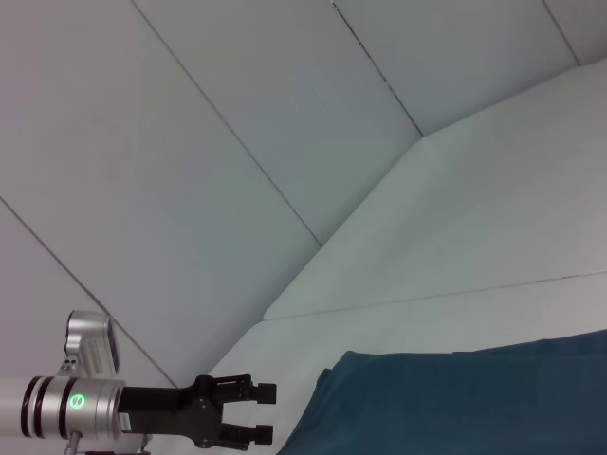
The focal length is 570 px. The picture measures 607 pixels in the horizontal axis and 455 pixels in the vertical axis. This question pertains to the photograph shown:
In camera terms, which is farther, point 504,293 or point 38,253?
point 38,253

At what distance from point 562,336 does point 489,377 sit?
0.217 feet

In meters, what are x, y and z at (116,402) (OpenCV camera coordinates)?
(-0.177, 0.158, 0.531)

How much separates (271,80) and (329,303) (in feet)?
1.71

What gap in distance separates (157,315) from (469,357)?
0.61m

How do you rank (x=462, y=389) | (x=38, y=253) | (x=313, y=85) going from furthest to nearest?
(x=313, y=85) → (x=38, y=253) → (x=462, y=389)

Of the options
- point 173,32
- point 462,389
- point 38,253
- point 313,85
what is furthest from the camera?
point 313,85

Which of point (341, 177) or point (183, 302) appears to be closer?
point (183, 302)

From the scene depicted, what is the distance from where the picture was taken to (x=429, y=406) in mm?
497

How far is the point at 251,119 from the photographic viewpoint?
1126 millimetres

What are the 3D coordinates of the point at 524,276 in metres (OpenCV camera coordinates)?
(0.213, 0.046, 0.572)

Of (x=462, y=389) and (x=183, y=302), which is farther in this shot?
(x=183, y=302)

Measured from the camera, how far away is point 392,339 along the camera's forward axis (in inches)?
25.19

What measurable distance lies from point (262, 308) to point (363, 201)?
325 millimetres

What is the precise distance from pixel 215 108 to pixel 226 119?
0.03 metres

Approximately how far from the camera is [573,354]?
43.6 centimetres

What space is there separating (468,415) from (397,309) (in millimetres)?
246

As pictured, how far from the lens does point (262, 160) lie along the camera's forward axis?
3.699ft

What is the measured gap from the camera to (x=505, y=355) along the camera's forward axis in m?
0.49

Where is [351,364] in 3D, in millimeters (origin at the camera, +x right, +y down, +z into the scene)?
(47, 149, 634)

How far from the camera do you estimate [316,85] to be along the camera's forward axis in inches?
47.74

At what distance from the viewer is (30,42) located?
934 millimetres

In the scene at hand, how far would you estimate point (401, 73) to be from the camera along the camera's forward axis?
1255 mm
